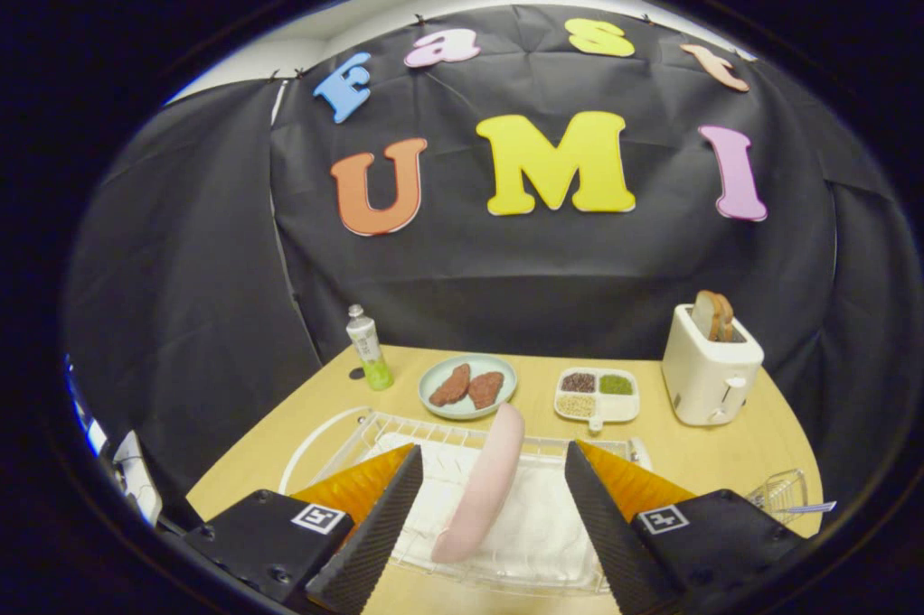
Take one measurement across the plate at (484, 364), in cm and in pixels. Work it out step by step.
True size ≈ 20.2 cm
Edge pixels: (419, 386), (515, 386)
Size in pixels = 515 − 419 = 96 px
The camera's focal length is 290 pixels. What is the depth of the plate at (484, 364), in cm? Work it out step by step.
Depth = focal length × true size ÷ size in pixels = 290 × 20.2 ÷ 96 = 61.0 cm
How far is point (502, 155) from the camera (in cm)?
56.5
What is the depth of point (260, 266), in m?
0.650
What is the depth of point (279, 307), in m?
0.744
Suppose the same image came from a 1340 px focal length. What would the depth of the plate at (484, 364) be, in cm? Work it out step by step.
Depth = focal length × true size ÷ size in pixels = 1340 × 20.2 ÷ 96 = 282.0 cm
